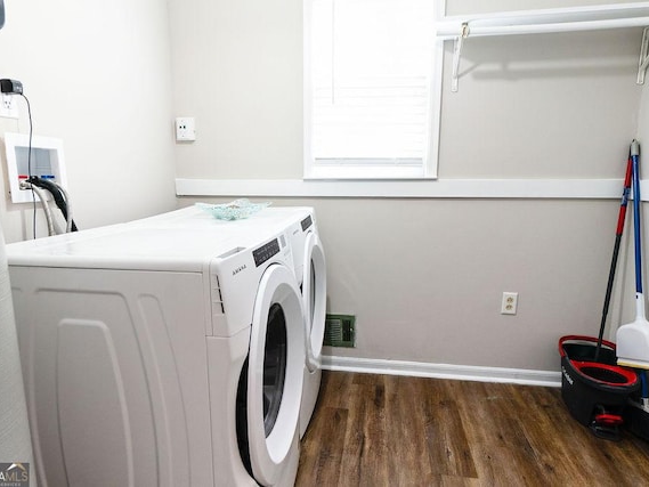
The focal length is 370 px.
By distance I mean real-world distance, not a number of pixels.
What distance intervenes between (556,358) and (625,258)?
58 cm

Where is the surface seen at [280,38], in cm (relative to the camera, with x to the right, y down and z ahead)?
(-22, -100, 180)

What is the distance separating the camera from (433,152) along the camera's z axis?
180 cm

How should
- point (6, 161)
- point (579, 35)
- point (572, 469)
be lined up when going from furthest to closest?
point (579, 35) > point (572, 469) > point (6, 161)

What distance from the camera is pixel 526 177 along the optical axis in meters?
1.76

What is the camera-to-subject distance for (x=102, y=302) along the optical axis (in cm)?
75

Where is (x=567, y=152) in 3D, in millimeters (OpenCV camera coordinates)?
(1116, -419, 1713)

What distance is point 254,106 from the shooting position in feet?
6.17

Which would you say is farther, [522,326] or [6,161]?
[522,326]

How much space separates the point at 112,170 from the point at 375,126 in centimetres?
121

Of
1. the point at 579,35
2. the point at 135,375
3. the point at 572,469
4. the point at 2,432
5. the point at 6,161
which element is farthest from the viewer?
the point at 579,35

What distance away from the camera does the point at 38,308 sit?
78 cm

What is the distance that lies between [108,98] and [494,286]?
192cm

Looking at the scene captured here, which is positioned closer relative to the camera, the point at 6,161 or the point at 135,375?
the point at 135,375

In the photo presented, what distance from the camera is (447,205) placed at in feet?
6.02

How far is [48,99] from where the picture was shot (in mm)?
1196

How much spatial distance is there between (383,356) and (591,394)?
0.90m

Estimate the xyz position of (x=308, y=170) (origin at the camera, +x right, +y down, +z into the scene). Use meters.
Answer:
(-0.08, -0.37, 1.90)

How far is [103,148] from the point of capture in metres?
1.44

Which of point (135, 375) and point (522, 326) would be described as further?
point (522, 326)

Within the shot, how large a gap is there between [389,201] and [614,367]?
3.99 ft

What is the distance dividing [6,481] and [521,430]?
169cm

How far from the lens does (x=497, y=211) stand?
5.92 ft
